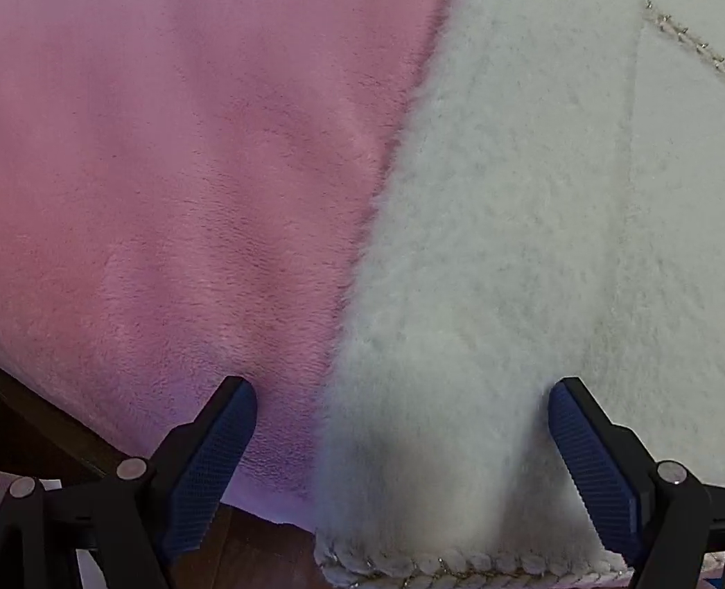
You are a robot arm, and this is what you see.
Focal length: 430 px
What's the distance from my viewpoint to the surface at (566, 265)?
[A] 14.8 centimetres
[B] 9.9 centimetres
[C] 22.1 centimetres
[B] 9.9 centimetres
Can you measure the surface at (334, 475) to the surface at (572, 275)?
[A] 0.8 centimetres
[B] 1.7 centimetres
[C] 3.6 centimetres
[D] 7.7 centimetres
[D] 7.7 centimetres
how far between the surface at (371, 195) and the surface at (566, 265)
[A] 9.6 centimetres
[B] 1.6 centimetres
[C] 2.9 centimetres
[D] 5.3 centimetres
[D] 5.3 centimetres
